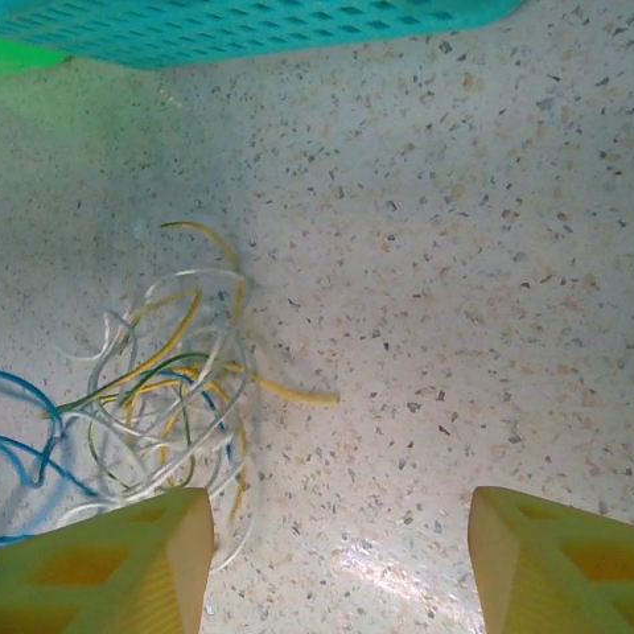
> Is the gripper positioned left of the teal basket at pixel [138, 33]?
Options: Yes | No
No
> Considering only up and down in the image, which one takes the gripper away from the teal basket at pixel [138, 33]?
Options: down | up
down
